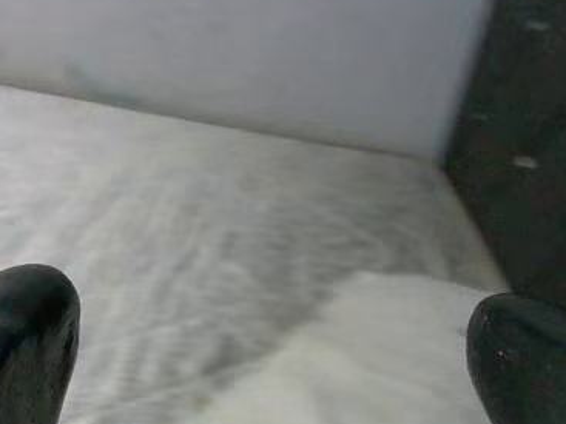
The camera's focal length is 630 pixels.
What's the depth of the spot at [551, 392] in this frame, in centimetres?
Roughly 8.0 cm.

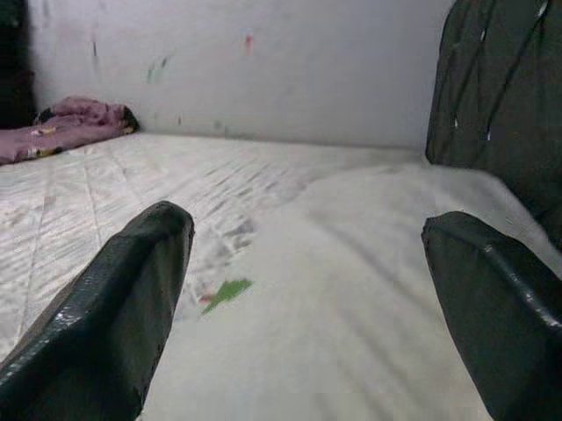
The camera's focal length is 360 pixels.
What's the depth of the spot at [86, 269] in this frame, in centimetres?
Roughly 6.4 cm.

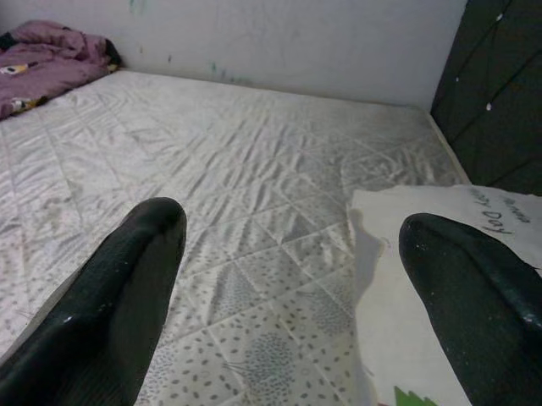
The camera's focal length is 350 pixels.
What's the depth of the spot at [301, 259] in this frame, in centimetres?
Roughly 61.4 cm.

